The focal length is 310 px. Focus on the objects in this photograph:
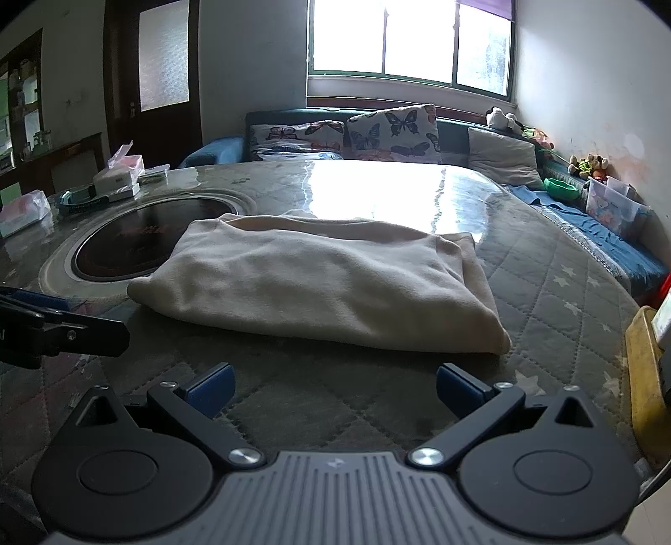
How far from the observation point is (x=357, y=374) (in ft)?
0.572

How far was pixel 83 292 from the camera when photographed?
241 millimetres

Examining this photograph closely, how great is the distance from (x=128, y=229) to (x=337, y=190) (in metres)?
0.317

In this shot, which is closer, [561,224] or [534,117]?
[561,224]

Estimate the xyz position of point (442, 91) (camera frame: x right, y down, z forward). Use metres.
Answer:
(0.965, -1.813, 2.282)

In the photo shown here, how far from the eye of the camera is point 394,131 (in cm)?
180.0

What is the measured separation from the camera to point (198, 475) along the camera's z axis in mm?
47

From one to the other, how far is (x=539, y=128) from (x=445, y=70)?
1028 millimetres

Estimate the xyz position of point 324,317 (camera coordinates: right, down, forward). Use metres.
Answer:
(-0.007, 0.015, 0.185)

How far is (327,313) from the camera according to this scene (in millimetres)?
187

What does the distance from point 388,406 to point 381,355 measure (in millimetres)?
36

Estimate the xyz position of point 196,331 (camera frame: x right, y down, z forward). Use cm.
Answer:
(-9.5, 2.7, 19.9)

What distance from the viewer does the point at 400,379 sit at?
171 millimetres

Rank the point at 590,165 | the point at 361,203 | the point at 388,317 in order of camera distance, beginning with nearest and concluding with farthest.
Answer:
1. the point at 388,317
2. the point at 361,203
3. the point at 590,165

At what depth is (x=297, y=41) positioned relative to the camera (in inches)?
63.93

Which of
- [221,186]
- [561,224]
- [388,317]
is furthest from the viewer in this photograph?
[561,224]

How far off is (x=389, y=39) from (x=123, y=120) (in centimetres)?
242.2

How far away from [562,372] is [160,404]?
0.230 meters

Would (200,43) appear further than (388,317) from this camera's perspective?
Yes

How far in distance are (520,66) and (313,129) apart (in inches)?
90.70

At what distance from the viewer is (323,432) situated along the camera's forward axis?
0.479ft

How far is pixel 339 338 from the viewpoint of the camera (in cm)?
18.2

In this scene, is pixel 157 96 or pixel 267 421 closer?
pixel 267 421
